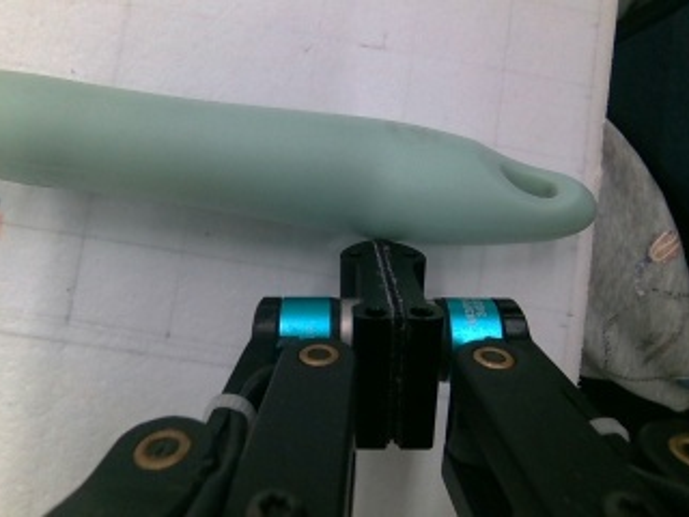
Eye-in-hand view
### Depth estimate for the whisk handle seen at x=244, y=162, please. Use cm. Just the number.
9.7

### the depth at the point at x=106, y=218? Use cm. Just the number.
11.0

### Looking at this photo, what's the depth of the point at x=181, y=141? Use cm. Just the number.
9.6

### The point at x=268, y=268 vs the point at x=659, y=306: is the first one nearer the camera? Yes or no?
yes

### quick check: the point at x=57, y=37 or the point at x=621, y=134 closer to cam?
point at x=57, y=37

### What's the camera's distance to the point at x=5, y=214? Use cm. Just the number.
10.8

